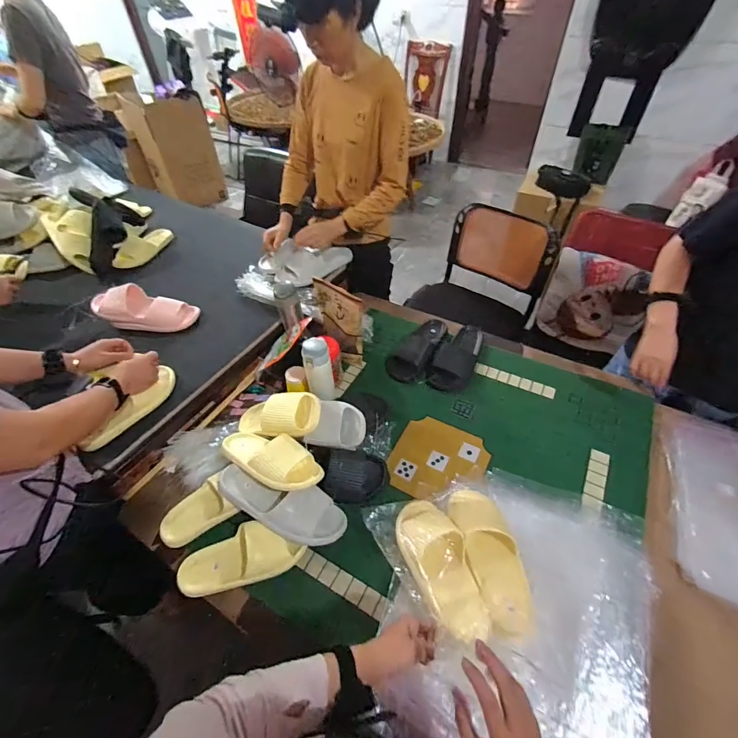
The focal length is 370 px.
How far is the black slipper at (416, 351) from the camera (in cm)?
111.6
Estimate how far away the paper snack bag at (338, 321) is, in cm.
105.8
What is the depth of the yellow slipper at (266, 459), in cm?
78.4
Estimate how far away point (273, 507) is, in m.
0.73
